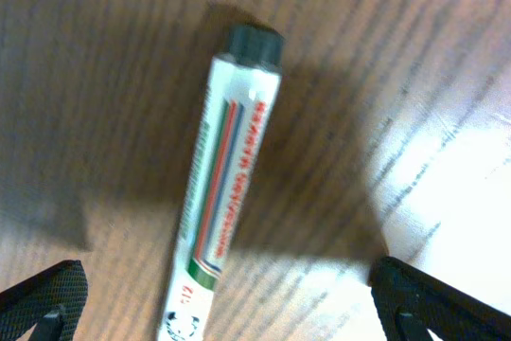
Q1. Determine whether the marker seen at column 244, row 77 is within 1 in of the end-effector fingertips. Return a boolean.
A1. false

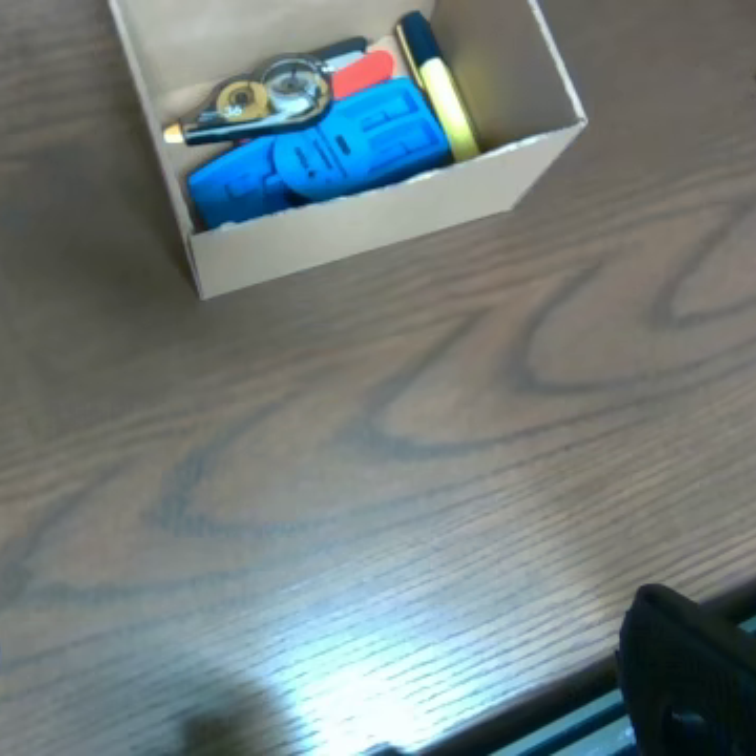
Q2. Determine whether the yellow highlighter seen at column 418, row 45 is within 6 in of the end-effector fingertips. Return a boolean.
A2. false

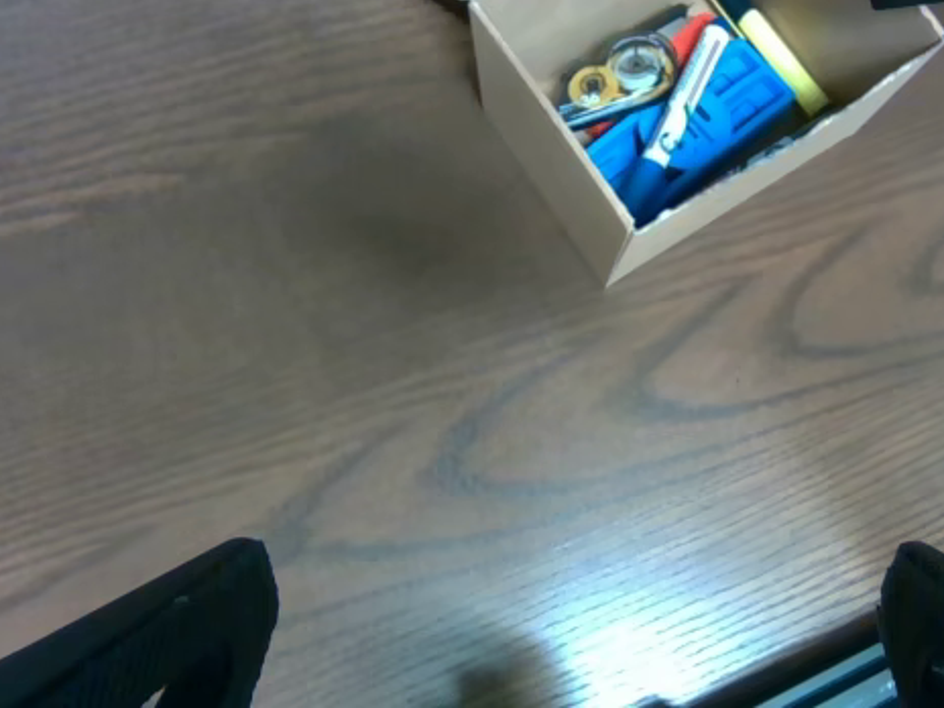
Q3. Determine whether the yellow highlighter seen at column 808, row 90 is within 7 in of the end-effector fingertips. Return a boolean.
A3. false

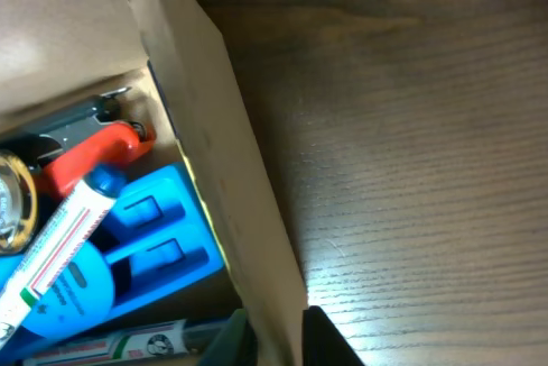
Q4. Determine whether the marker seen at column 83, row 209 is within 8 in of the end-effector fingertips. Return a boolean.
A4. true

